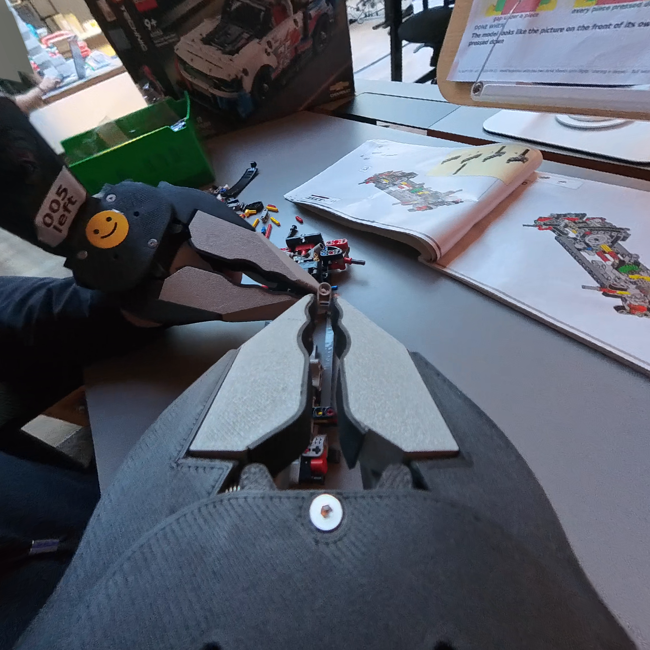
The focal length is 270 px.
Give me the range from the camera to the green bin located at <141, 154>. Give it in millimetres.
Its depth is about 448 millimetres.
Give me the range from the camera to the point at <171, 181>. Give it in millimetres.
Its depth is about 497 millimetres.
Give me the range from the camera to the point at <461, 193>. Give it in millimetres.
Its depth is about 294 millimetres.
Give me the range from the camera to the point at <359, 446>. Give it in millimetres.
Its depth is about 71 millimetres.
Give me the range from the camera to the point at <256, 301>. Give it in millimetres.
Its depth is about 168 millimetres.
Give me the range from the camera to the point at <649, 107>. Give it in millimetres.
Its depth is about 240 millimetres.
